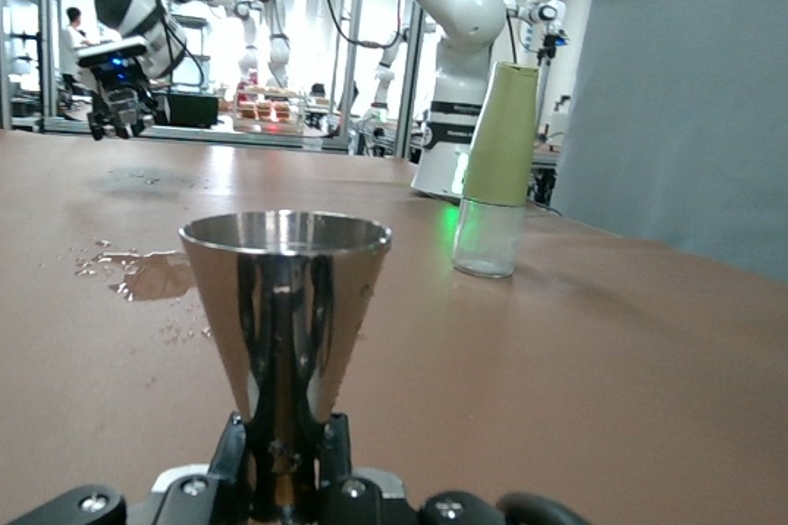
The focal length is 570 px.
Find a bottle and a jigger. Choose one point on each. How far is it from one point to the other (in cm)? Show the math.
Bottle: at (492, 203), depth ≈ 62.6 cm
Jigger: at (283, 276), depth ≈ 10.7 cm
Offset in the image plane ≈ 20.2 cm
Depth offset = 62.6 - 10.7 = 51.9 cm
Total distance = sqrt(offset in the image plane^2 + depth offset^2) = sqrt(20.2^2 + 51.9^2) = 55.7 cm
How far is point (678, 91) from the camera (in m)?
1.55
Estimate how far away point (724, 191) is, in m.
1.43
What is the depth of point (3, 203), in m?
0.77
